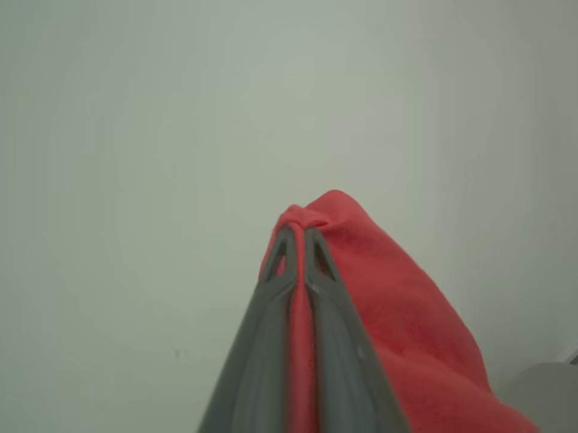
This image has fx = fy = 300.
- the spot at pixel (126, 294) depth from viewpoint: 38.9 cm
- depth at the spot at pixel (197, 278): 42.8 cm
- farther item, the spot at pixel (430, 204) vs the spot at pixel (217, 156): The spot at pixel (430, 204)
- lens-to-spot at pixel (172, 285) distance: 41.4 cm
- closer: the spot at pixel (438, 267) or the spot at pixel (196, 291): The spot at pixel (196, 291)
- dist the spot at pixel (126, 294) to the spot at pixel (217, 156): 23.8 cm
